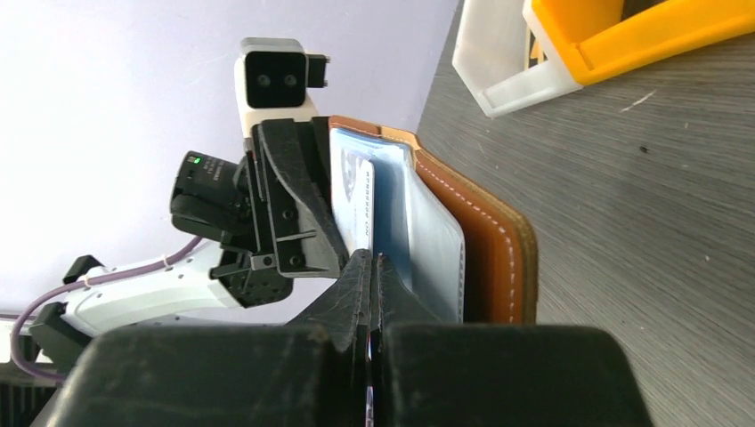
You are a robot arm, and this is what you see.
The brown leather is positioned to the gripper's right.
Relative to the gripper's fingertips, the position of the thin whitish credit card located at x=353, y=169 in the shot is higher.
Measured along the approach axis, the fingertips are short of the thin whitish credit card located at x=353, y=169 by 3.4 cm.
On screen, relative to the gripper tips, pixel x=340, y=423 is lower.
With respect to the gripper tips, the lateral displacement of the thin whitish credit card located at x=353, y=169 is 0.8 cm left.
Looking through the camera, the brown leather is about 9.9 cm away.
